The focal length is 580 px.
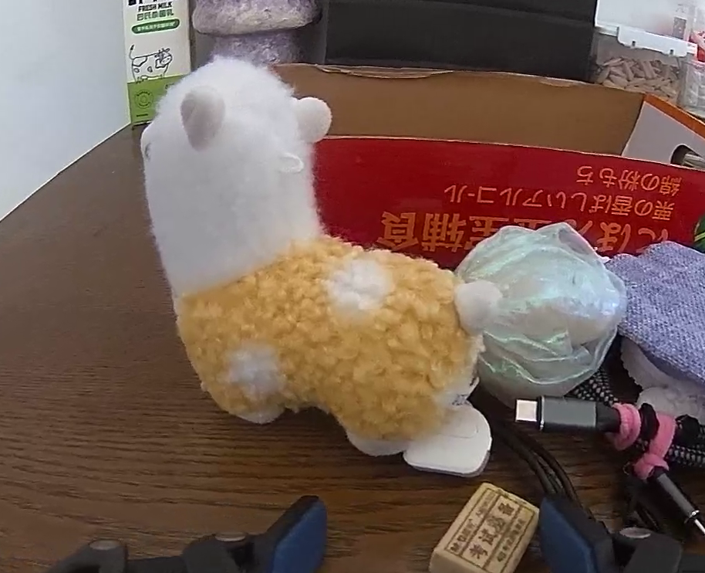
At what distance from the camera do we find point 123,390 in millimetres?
217

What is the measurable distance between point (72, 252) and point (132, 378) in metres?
0.14

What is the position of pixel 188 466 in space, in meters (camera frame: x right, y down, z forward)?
(-0.057, 0.059, 0.183)

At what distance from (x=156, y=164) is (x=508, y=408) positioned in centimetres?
14.4

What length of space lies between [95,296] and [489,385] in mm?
205

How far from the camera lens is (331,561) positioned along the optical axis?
15.1 cm

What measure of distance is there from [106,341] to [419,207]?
157 mm

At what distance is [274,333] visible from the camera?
16.8 centimetres

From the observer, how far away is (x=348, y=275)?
0.544 ft

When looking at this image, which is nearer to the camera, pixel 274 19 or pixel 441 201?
pixel 441 201

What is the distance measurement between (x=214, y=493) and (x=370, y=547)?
0.177ft

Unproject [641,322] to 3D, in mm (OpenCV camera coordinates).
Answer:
(106, 11, 193)

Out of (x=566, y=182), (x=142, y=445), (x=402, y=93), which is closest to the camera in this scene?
(x=142, y=445)

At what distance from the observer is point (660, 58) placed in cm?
48.7

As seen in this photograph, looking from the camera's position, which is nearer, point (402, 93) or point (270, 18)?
point (402, 93)

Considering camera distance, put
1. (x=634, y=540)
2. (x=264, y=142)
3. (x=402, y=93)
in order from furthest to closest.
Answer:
(x=402, y=93), (x=264, y=142), (x=634, y=540)

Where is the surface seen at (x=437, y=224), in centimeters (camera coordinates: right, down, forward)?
(4.1, -3.0, 27.6)

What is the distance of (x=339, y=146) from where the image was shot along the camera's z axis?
0.26 metres

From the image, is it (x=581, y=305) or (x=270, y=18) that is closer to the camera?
(x=581, y=305)

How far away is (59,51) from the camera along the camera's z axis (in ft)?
2.12

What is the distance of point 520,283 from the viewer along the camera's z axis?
6.93 inches

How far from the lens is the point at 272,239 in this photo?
0.17 m

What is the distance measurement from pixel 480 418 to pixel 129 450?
12.3 centimetres
